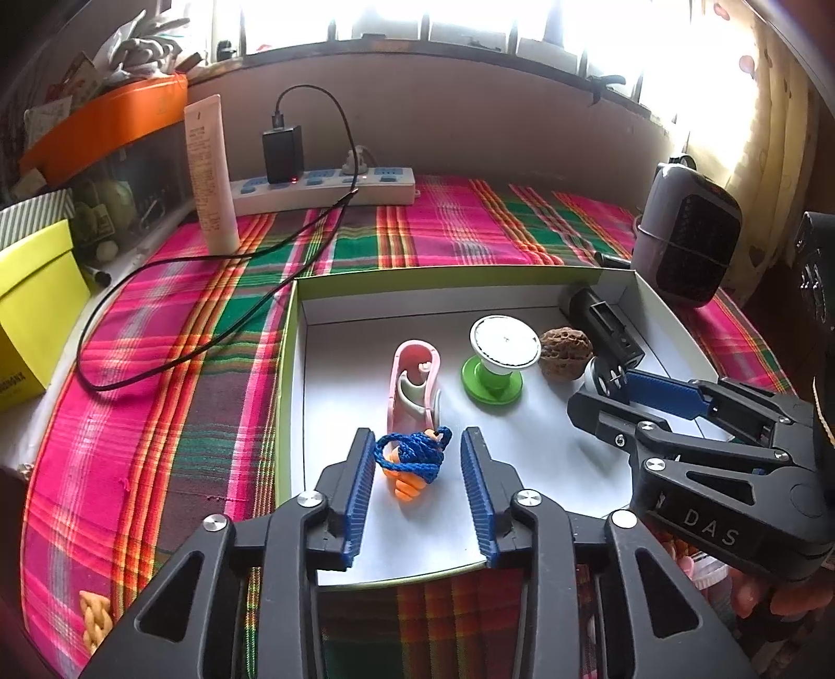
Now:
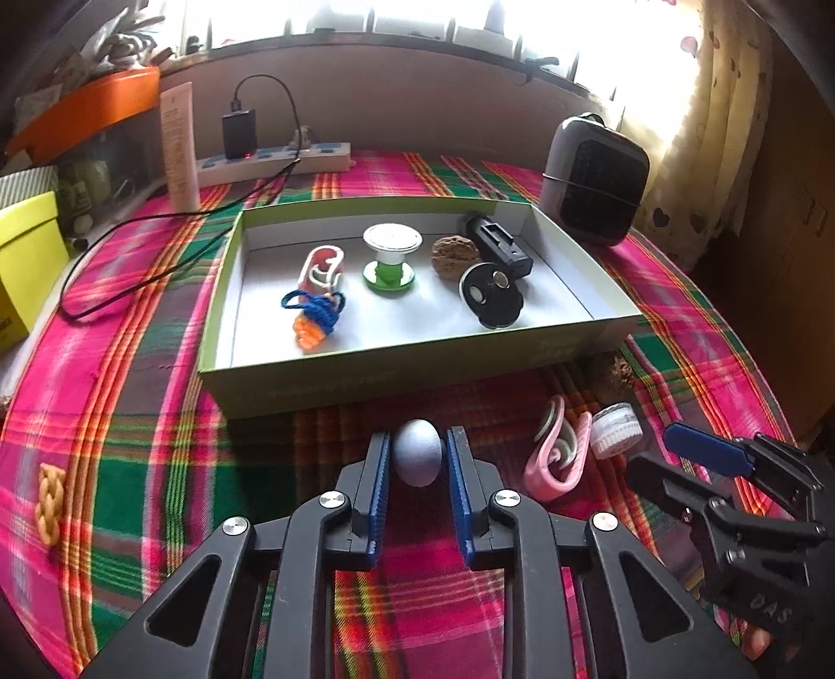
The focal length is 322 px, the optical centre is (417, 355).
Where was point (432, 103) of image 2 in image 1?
[498, 123]
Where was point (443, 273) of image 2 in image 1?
[553, 376]
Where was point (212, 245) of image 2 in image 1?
[258, 310]
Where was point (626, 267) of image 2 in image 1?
[711, 333]
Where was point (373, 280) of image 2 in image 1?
[476, 390]
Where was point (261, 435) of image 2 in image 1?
[357, 609]
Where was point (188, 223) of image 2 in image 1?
[226, 269]
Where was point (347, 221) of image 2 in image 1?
[430, 295]
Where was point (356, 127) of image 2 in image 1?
[415, 146]
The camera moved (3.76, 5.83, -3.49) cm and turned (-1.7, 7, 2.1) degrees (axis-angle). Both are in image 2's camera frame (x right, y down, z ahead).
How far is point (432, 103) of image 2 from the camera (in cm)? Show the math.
Match in image 1: (498, 123)
Lens distortion: too large to triangulate
Depth by eye ≈ 43.6 cm
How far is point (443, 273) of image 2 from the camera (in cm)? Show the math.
Match in image 1: (553, 376)
Lens distortion: too large to triangulate
Depth by eye ≈ 20.8 cm
